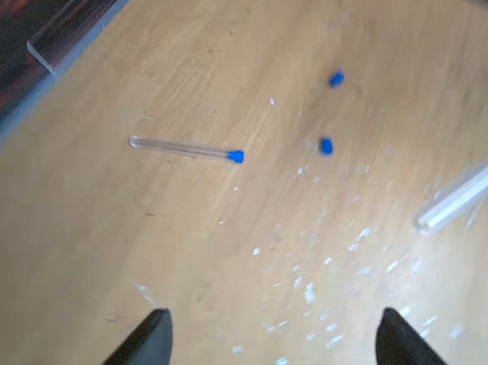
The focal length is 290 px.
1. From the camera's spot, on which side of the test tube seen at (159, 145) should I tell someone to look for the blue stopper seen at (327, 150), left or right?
right
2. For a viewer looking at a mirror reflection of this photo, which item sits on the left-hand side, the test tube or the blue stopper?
the blue stopper
